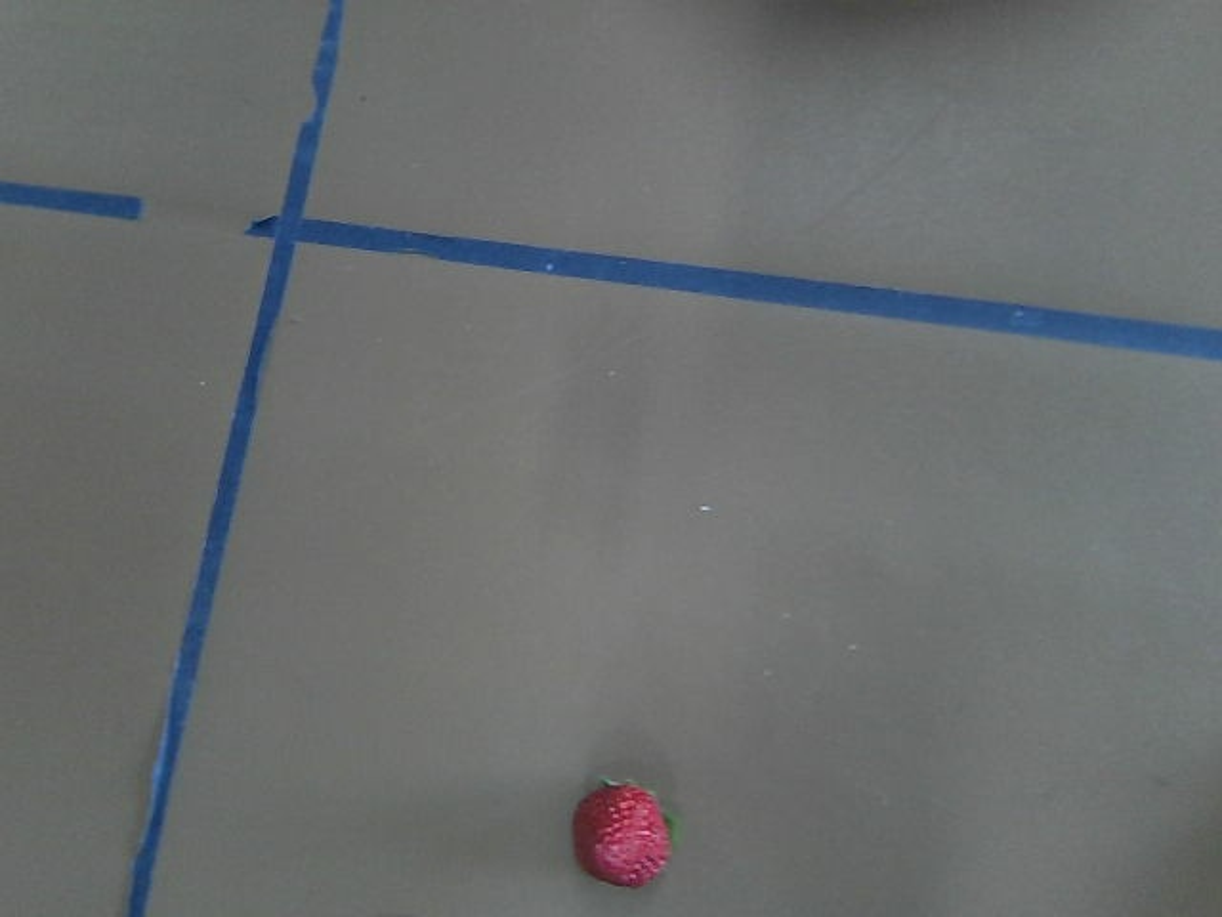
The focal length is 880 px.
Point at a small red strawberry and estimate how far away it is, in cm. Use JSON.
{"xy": [621, 831], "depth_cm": 28.1}
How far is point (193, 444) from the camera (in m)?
0.357
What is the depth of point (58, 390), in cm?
37.5
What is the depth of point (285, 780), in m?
0.332
